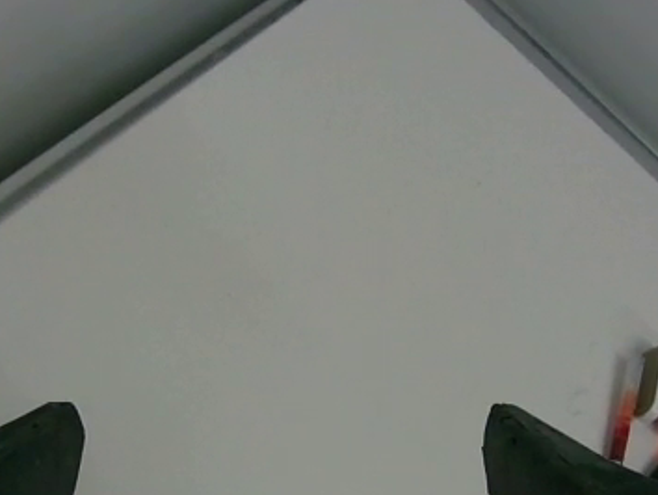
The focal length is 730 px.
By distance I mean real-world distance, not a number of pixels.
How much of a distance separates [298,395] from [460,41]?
33.8cm

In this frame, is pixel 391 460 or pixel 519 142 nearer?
pixel 391 460

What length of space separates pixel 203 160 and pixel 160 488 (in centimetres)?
21.6

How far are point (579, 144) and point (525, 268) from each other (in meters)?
0.138

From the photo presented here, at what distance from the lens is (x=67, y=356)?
40.4cm

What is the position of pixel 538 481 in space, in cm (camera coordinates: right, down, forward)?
(3.3, 3.7, 11.2)

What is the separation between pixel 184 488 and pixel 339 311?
151 mm

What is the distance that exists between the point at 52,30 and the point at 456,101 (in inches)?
11.84

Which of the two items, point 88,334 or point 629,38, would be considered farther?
point 629,38

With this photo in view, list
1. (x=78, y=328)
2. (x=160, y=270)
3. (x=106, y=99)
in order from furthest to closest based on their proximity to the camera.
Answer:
1. (x=106, y=99)
2. (x=160, y=270)
3. (x=78, y=328)

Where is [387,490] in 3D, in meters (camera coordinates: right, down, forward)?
(0.036, 0.148, 0.430)

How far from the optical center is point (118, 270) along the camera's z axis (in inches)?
17.20

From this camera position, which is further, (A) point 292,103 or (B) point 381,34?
(B) point 381,34

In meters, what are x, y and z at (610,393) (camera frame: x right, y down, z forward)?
(0.202, 0.105, 0.515)

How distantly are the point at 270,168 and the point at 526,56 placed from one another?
286mm

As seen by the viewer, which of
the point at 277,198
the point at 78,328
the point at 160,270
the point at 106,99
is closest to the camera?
the point at 78,328

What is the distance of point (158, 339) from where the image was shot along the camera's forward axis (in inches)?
16.77

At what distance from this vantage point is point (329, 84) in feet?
1.818

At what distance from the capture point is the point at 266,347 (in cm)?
44.6

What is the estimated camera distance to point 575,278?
551 millimetres

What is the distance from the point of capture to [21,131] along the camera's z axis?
563mm

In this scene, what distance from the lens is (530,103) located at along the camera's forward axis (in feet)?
2.020

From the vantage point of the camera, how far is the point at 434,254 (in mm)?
518
